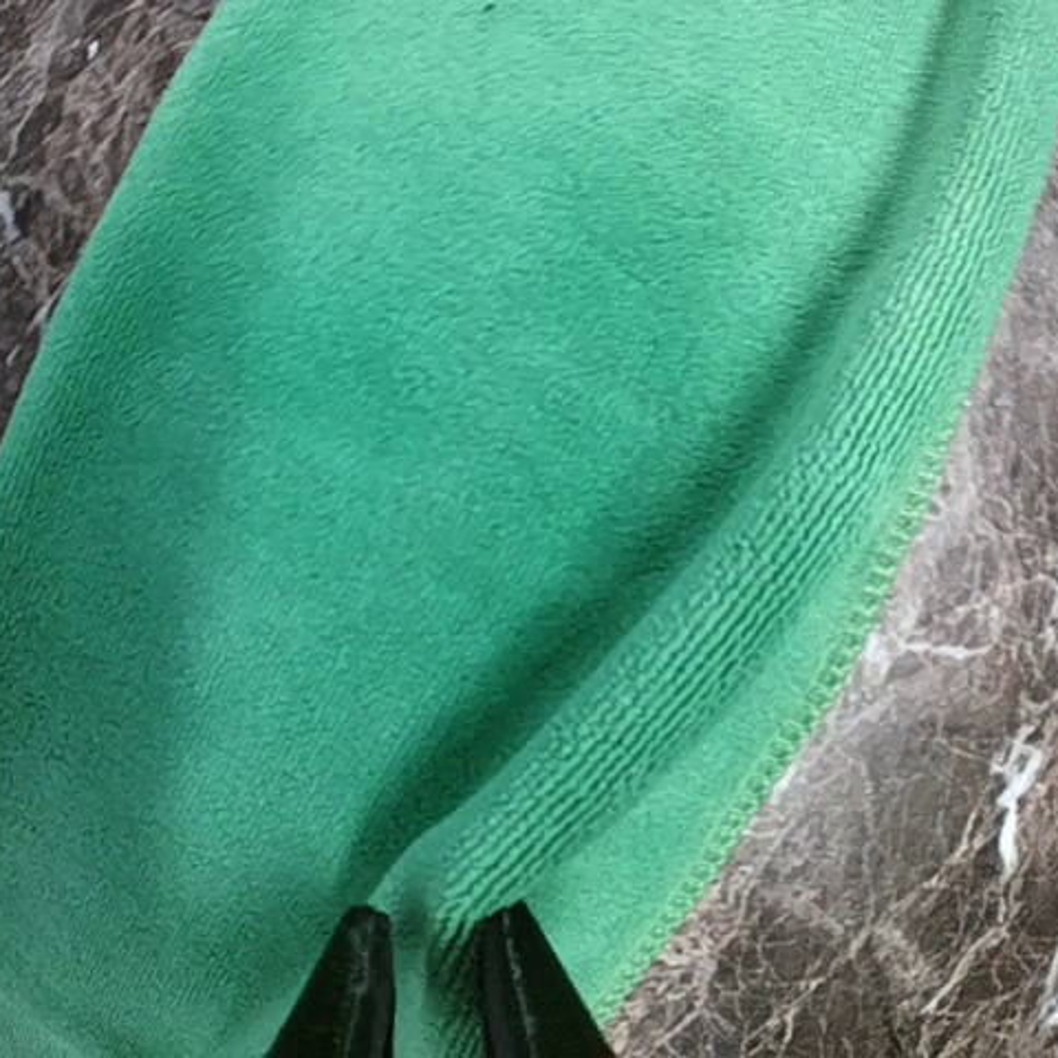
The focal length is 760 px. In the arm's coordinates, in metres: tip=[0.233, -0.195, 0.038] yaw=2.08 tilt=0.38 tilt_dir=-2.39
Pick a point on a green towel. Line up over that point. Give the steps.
Green towel: at (461, 486)
Where the gripper would land: (452, 844)
Offset right in the picture ~ 0.003 m
Offset up in the picture ~ 0.059 m
Picture right, in the arm's axes = (cos(yaw), sin(yaw)) = (cos(2.08), sin(2.08)) = (-0.487, 0.873)
Picture up, in the arm's axes = (-sin(yaw), cos(yaw)) = (-0.873, -0.487)
Move = offset right * picture right + offset up * picture up = 0.003 * (-0.487, 0.873) + 0.059 * (-0.873, -0.487) = (-0.053, -0.026) m
Goal = tip + move = (0.233, -0.195) + (-0.053, -0.026) = (0.180, -0.221) m
Distance to move = sqrt((-0.053)**2 + (-0.026)**2) = 0.059 m
Lined up already (within 0.02 m)? 0.059 >= 0.02, so no
